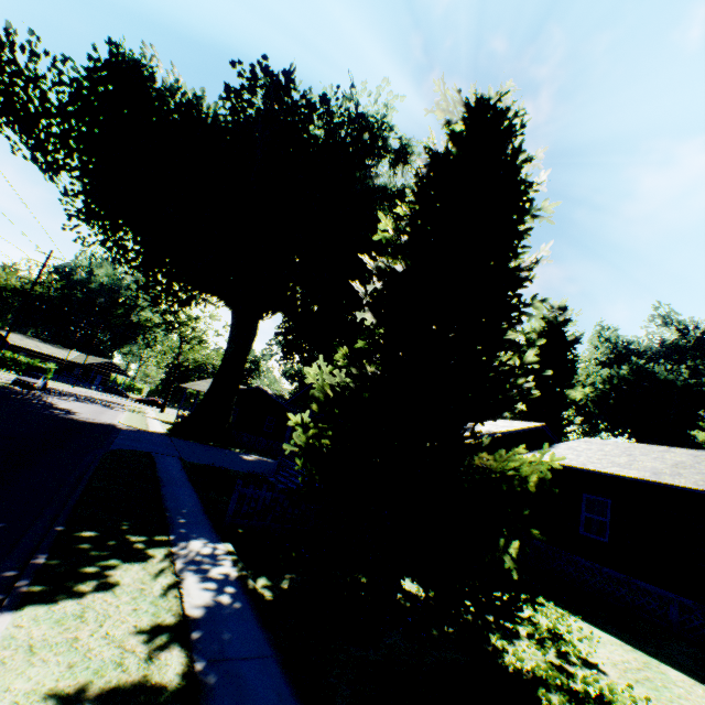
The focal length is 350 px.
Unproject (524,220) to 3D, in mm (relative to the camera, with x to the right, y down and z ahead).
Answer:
(4310, -3291, 8812)

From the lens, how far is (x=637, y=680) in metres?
7.19

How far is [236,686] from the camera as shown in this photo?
4.01 meters

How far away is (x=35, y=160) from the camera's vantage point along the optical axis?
75.2 ft

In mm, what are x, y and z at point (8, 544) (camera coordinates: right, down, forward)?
(-5749, 3210, 5887)

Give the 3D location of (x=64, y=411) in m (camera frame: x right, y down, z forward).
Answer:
(-20.47, 4.19, 25.05)

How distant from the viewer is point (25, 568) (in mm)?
5145

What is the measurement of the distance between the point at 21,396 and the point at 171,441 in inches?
545

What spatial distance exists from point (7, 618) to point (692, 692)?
12187 millimetres

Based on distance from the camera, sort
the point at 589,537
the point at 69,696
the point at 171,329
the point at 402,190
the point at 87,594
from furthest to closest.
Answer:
the point at 171,329
the point at 402,190
the point at 589,537
the point at 87,594
the point at 69,696

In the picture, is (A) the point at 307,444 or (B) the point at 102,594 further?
(A) the point at 307,444

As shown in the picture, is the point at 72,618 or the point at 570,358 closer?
the point at 72,618

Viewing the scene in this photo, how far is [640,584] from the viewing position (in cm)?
1233

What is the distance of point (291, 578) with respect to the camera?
755cm

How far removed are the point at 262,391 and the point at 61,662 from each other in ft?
129

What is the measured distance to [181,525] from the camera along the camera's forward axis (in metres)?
8.58

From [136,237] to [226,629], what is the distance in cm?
2982

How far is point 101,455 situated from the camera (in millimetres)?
13867

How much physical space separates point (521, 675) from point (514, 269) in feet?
25.5

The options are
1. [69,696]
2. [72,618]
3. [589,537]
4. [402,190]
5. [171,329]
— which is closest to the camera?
[69,696]

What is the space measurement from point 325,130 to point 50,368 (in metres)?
59.8

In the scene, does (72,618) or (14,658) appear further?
(72,618)

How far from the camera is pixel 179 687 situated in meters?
3.77
